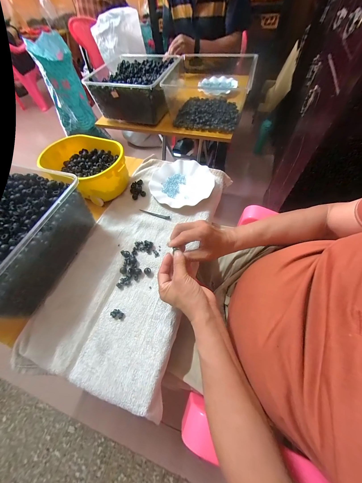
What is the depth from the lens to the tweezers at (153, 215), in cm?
47.6
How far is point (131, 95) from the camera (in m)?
0.67
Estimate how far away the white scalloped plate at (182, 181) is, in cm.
52.0
